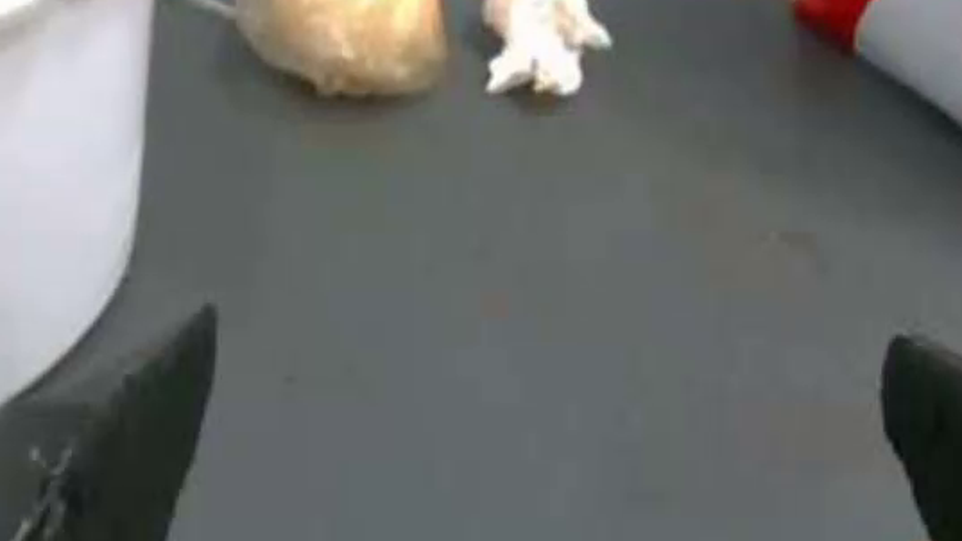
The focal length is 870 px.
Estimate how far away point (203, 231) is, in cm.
30.7
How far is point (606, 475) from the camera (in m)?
0.254
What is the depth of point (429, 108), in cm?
39.4
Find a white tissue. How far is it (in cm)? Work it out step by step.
Pixel: (536, 4)
Opposite edges: (484, 18), (592, 15)
Size in pixels = √((592 - 484)² + (18 - 15)²) = 108 px
Actual size ≈ 5.3 cm
Distance = focal length × actual size / size in pixels = 870 × 5.3 / 108 = 42.7 cm
